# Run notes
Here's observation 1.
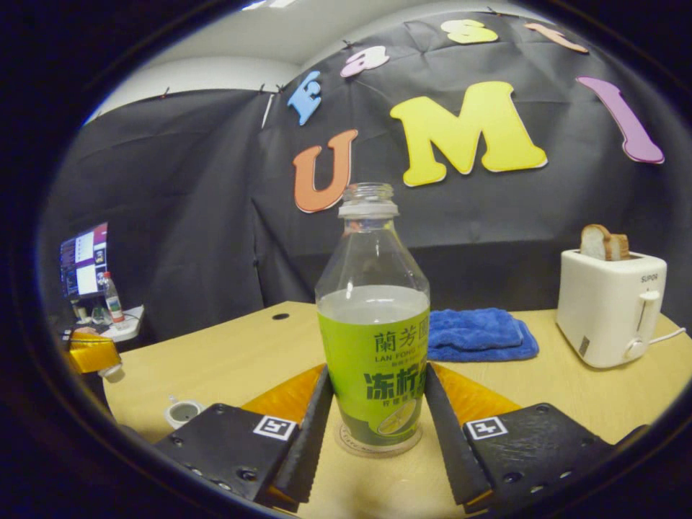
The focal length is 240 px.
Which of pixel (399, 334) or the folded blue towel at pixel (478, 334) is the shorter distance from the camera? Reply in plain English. Pixel (399, 334) sits closer.
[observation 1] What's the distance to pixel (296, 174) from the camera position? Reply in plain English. Estimated at 35.3 in.
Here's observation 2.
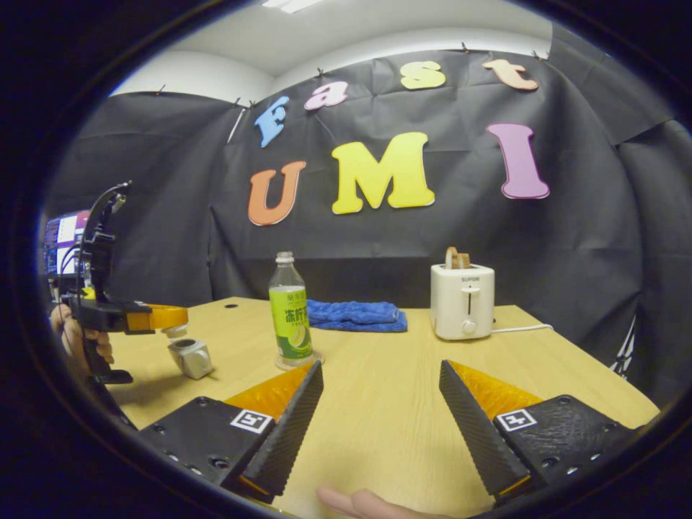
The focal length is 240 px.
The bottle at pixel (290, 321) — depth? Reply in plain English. The camera is 13.9 in from the bottle at pixel (290, 321).
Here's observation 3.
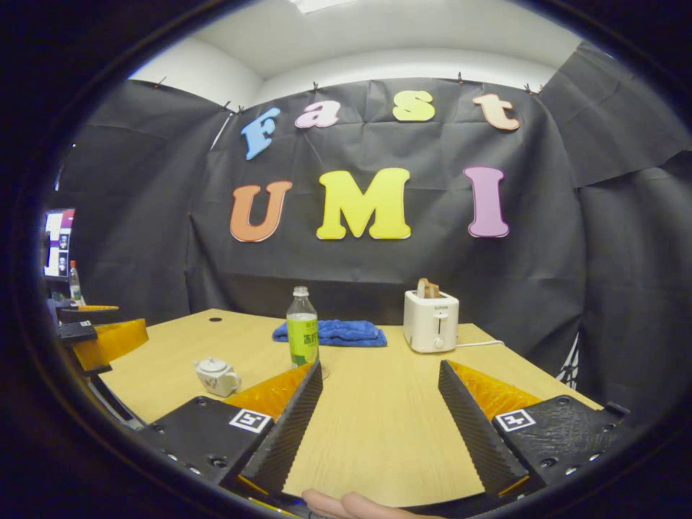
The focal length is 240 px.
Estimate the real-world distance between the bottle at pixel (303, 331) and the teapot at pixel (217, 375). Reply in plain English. Best guess: 7.8 in.
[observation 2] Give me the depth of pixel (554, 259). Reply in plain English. 18.4 in or so.
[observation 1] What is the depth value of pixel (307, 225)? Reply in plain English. Roughly 33.6 in from the viewpoint.
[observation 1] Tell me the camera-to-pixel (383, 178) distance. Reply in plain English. 23.8 in, roughly.
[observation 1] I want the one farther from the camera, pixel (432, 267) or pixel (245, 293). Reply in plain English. Probably pixel (245, 293).
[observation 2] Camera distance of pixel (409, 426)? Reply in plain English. Looks like 7.3 in.
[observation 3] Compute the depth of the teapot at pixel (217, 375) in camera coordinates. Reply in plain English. Depth: 11.7 in.
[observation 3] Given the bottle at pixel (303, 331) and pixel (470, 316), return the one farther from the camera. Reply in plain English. pixel (470, 316)
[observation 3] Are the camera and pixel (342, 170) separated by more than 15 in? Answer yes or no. Yes.
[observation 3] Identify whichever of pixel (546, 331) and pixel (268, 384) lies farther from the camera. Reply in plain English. Pixel (546, 331), by depth.
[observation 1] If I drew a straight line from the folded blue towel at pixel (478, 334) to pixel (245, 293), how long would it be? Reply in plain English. ~42.5 in
